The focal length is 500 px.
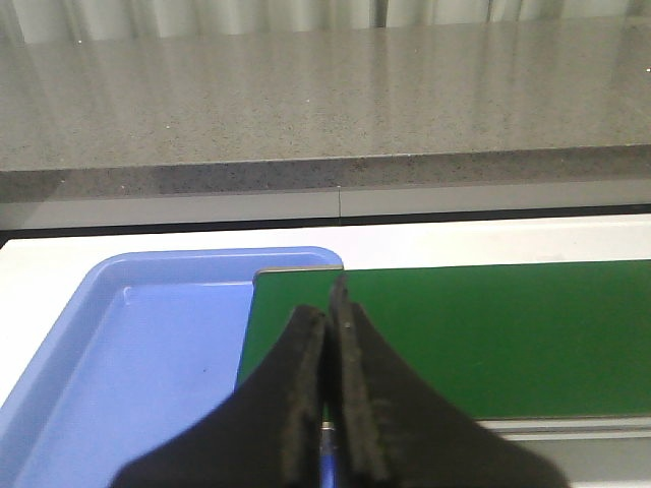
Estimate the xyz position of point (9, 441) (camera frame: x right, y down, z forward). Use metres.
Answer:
(-0.225, 0.155, 0.358)

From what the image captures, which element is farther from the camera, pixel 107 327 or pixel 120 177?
pixel 120 177

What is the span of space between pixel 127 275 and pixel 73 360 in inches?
4.12

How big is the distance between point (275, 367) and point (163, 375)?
389 millimetres

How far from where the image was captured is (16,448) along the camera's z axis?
0.363 meters

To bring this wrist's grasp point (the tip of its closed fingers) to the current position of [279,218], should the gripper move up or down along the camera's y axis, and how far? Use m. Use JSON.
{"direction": "up", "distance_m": 0.040}

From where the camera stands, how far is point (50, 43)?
1.044 m

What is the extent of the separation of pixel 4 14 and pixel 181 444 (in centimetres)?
124.9

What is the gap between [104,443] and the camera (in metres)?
0.382

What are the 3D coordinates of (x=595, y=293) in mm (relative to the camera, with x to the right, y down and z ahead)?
(212, 55, 399)

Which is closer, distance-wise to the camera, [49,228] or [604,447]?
[604,447]

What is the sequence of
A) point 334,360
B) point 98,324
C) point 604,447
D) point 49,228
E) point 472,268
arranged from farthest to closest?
point 49,228 → point 98,324 → point 472,268 → point 604,447 → point 334,360

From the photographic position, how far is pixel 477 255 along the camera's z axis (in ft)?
1.828

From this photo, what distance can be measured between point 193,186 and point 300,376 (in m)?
0.523

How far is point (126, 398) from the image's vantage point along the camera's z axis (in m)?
0.415

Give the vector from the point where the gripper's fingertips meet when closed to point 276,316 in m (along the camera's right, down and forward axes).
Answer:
(-0.038, 0.039, 0.272)

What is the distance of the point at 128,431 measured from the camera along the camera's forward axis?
1.280 ft

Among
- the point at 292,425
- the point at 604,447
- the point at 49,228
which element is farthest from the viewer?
the point at 49,228

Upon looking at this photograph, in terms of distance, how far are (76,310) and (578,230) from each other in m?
0.541

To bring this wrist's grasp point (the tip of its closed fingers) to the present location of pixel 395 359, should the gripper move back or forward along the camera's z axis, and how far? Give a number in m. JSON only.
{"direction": "back", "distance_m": 0.030}

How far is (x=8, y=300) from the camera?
0.519 meters

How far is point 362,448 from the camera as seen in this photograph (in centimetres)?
6.5

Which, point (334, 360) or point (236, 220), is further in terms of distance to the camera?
point (236, 220)

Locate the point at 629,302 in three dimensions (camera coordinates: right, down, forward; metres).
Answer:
(0.233, 0.061, 0.390)

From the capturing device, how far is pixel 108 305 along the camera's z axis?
0.504m

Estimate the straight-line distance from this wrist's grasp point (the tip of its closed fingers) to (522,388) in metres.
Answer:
0.258

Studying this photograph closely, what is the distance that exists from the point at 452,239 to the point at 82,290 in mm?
394
